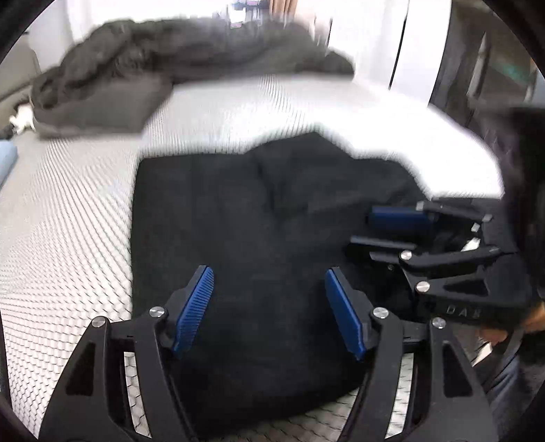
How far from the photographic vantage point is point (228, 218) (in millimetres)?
188

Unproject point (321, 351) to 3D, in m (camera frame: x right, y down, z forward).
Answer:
(0.033, 0.086, 0.121)

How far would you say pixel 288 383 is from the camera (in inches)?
4.21

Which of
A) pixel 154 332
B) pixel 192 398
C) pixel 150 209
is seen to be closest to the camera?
pixel 154 332

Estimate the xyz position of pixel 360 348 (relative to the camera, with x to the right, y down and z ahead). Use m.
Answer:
(0.031, 0.045, 0.061)

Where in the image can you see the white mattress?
(66,222)

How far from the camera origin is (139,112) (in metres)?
0.367

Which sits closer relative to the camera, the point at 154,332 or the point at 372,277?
the point at 154,332

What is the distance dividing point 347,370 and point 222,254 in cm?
12.7

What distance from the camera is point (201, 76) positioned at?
62.0 cm

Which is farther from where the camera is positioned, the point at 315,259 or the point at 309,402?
the point at 315,259

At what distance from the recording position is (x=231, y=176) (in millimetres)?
225

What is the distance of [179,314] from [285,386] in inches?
3.41

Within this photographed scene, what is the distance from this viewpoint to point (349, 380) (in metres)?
0.107

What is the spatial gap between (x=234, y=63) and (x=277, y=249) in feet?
2.640

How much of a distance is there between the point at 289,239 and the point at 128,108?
0.465 meters

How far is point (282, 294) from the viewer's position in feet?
0.479

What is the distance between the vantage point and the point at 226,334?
0.415 ft
